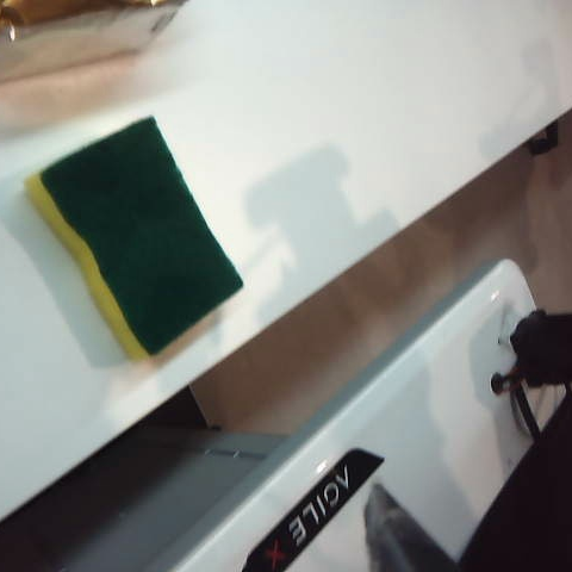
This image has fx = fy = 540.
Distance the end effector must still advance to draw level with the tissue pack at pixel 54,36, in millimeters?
195 millimeters
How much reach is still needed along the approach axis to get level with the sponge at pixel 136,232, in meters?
0.182 meters
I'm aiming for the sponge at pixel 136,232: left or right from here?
left
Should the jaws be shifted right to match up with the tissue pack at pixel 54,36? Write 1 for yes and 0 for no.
0
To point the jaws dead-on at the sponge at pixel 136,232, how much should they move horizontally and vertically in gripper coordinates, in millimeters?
36 millimeters left, 27 millimeters down
